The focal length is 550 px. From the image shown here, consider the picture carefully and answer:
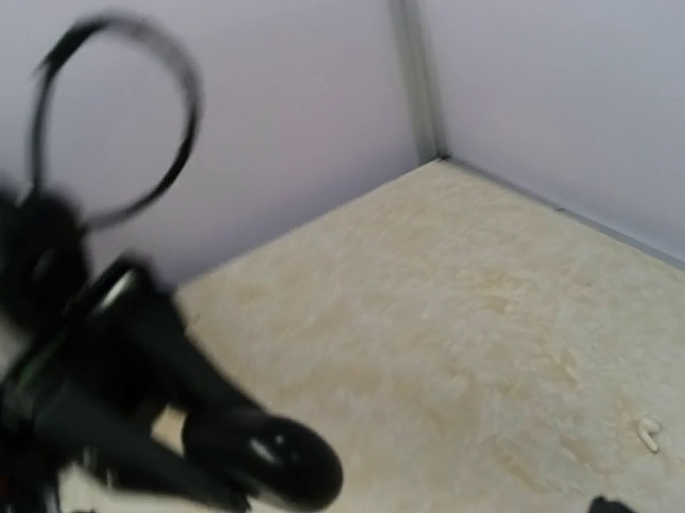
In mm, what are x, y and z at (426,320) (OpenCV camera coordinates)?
(100, 71, 604)

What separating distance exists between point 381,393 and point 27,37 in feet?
1.884

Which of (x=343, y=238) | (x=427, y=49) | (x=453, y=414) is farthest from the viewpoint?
(x=427, y=49)

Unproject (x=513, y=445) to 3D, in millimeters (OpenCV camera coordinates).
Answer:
(154, 165, 452)

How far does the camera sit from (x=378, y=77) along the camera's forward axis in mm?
860

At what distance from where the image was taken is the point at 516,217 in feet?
2.390

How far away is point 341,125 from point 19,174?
48.3cm

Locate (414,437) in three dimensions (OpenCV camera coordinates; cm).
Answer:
(7.1, 16.5, 48.2)

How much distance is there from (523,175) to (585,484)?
1.676 feet

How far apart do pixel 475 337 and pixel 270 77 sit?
465mm

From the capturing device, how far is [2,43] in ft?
1.834

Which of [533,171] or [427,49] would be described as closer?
[533,171]

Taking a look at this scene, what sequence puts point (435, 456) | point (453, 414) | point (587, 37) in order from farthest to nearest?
point (587, 37) > point (453, 414) > point (435, 456)

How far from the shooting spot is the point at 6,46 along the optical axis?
56.3 centimetres

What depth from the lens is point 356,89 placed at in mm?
849

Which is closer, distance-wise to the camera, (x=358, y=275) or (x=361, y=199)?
(x=358, y=275)

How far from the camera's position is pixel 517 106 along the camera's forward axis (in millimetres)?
746

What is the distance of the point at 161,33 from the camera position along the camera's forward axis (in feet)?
2.157

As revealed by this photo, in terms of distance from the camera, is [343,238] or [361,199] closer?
[343,238]

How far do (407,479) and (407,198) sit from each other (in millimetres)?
477

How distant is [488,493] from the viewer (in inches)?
16.56

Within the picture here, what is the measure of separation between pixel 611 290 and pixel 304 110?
1.653 feet

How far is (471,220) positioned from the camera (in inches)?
29.33
